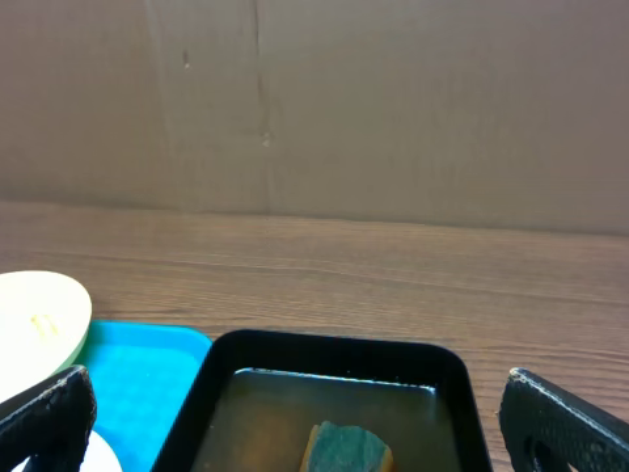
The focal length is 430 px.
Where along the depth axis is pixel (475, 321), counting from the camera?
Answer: Maybe 417 mm.
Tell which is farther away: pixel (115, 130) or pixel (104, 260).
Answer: Pixel (115, 130) lies farther out.
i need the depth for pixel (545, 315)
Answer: Estimated at 426 mm.
